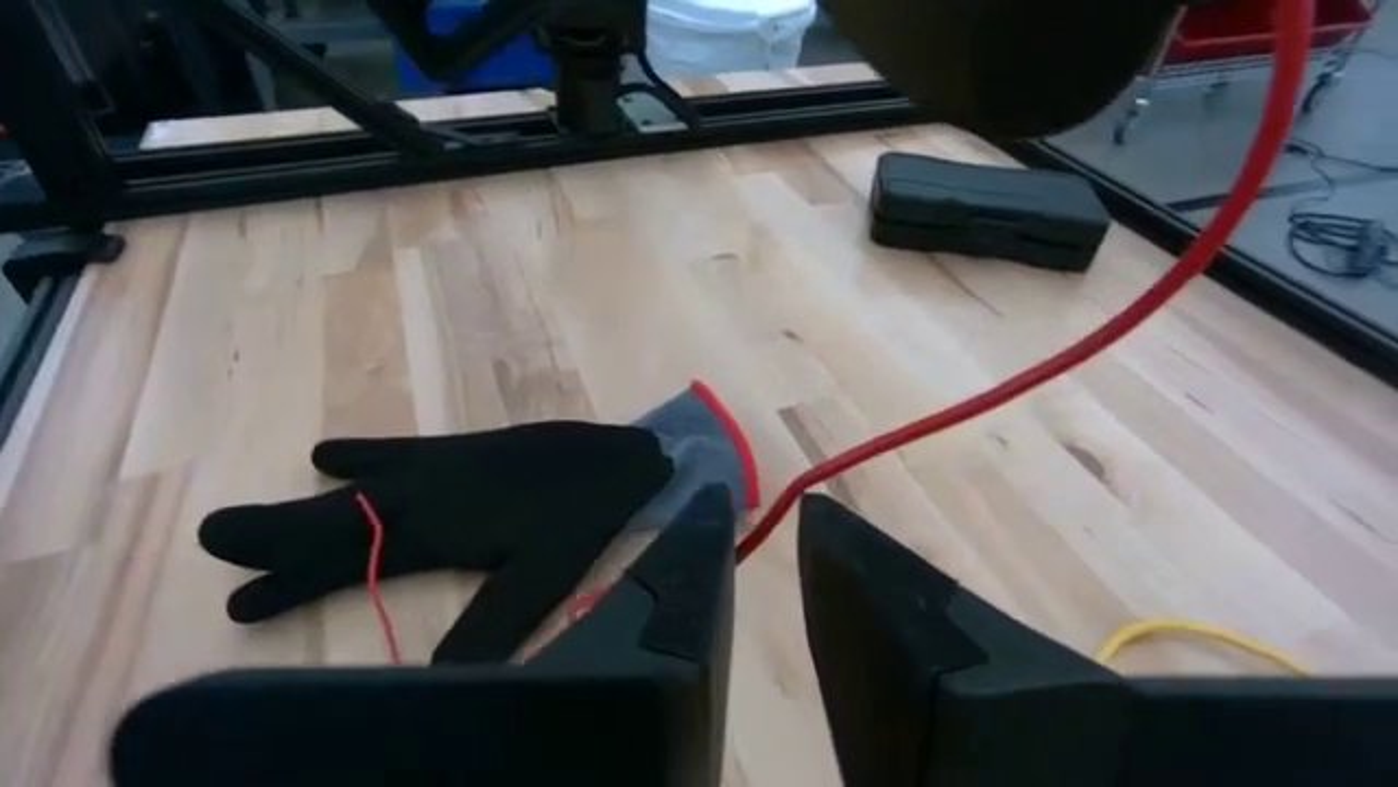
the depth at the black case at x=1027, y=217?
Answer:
19.0 in.
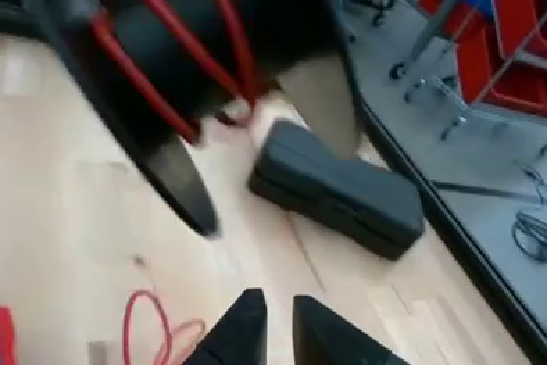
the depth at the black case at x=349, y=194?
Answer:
14.9 in.
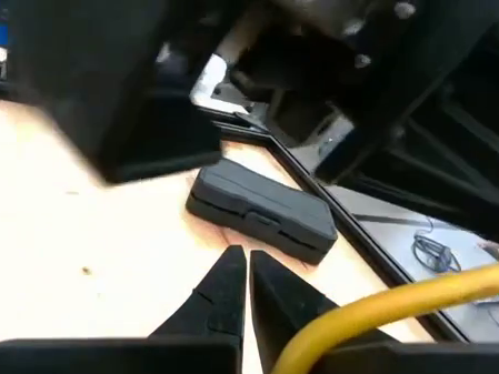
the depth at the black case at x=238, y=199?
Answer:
13.9 in.
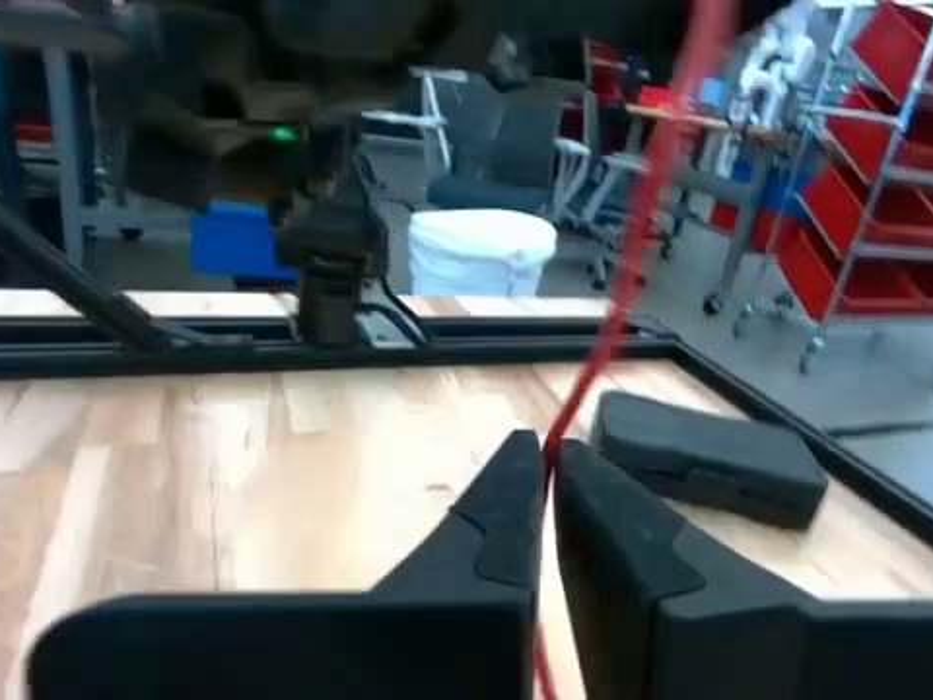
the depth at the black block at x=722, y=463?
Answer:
16.7 in.
